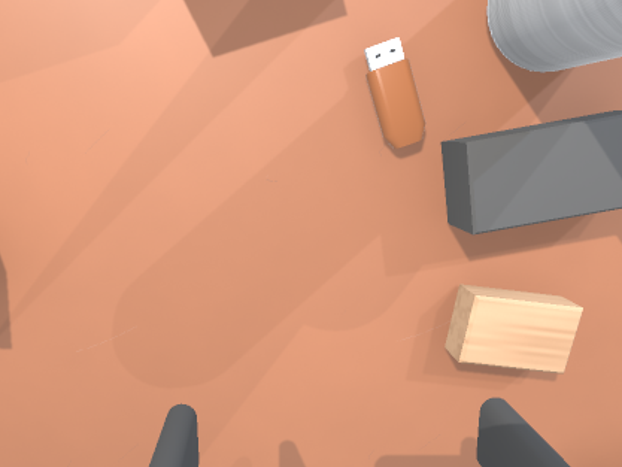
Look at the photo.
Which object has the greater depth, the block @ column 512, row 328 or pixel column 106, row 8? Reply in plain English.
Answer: Between pixel column 106, row 8 and the block @ column 512, row 328, the one that lies farther from the camera is the block @ column 512, row 328.
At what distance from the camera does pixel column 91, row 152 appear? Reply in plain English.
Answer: Pixel column 91, row 152 sits 17.8cm from the camera.
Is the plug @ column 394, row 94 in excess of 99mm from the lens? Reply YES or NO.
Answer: YES
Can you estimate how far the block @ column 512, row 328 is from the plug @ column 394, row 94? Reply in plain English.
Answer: Straight-line distance, the plug @ column 394, row 94 to the block @ column 512, row 328: 11.4cm.
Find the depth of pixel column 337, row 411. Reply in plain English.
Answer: From the viewpoint of this photo, pixel column 337, row 411 is 22.1cm away.
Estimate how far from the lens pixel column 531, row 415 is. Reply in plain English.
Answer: Along the camera's viewing axis, pixel column 531, row 415 is 23.5cm out.
